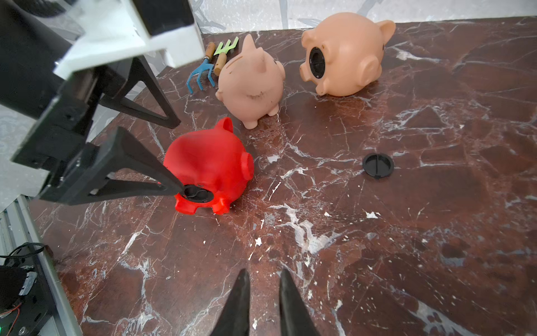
Q1. Would denying that the red piggy bank at pixel <207, 159> is to the right of the tan piggy bank at pixel <344, 44> be a mistake?
A1. no

Q2. Seen from the camera, in which direction would pushing the red piggy bank at pixel <207, 159> sideways never bring it nearer to the tan piggy bank at pixel <344, 44>: right or left?
A2. left

